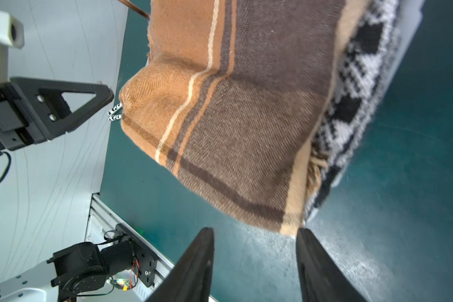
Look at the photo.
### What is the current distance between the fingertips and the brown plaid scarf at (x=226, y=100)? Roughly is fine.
approximately 0.11 metres

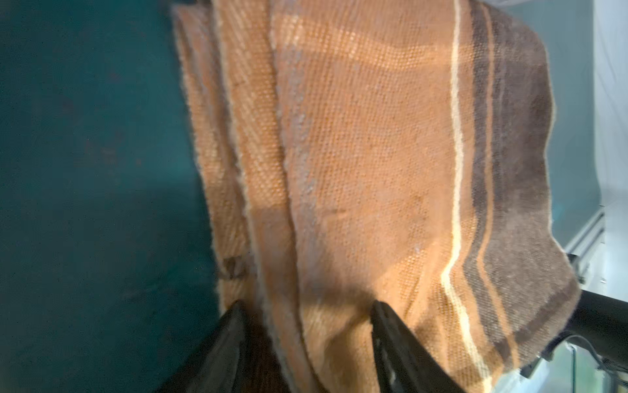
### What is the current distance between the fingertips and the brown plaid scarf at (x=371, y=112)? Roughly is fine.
approximately 0.08 metres

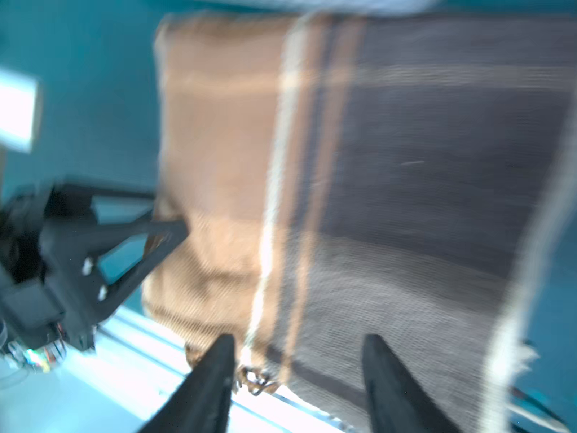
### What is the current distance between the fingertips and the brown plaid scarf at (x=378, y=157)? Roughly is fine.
approximately 0.12 metres

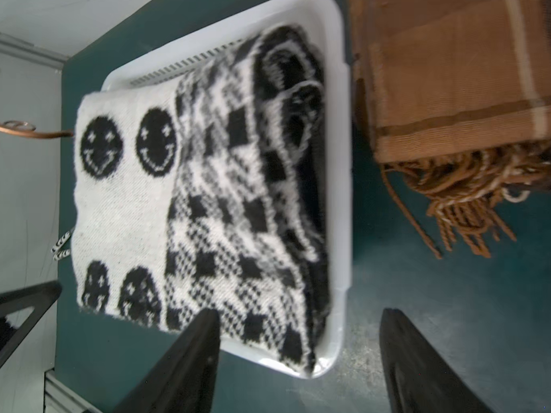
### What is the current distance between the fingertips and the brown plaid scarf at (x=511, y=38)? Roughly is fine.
approximately 0.24 metres

